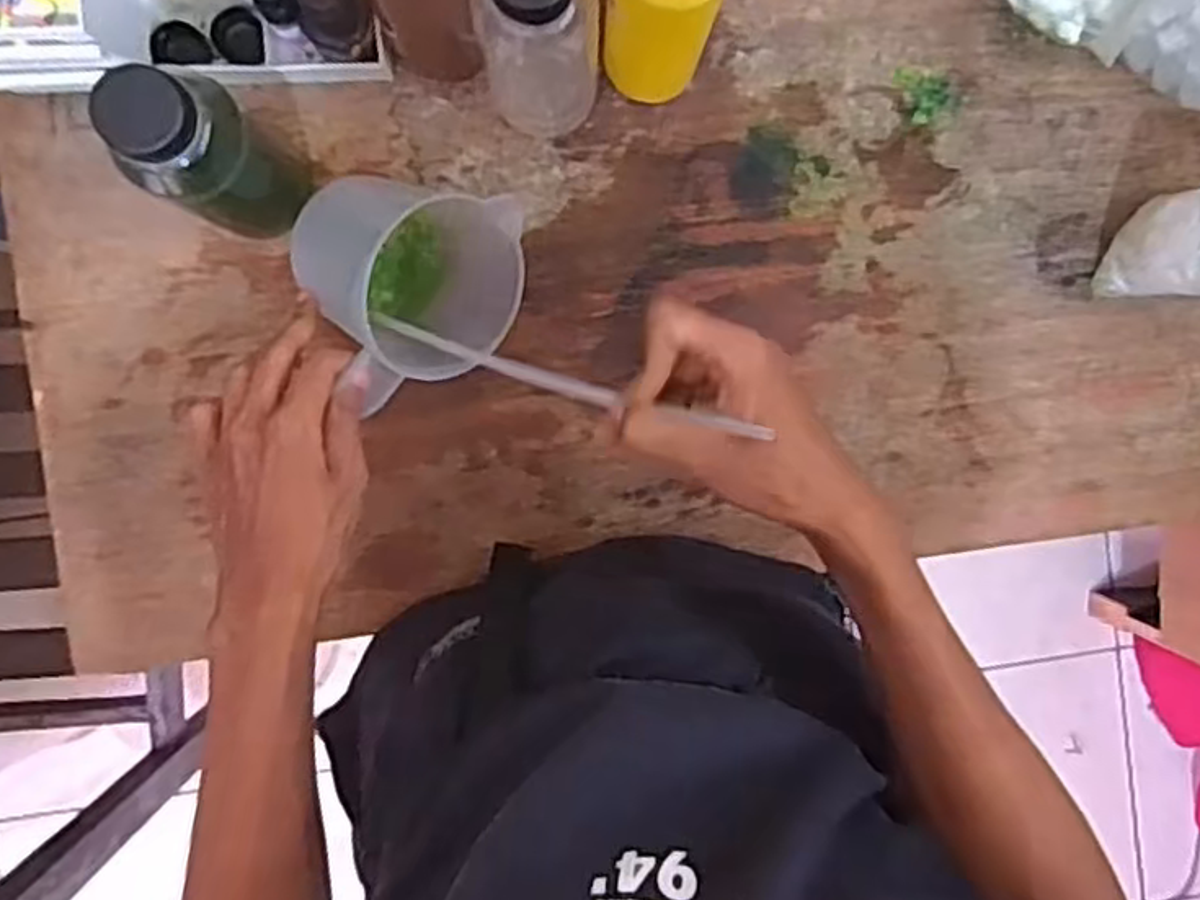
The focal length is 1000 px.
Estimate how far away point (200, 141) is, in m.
0.500
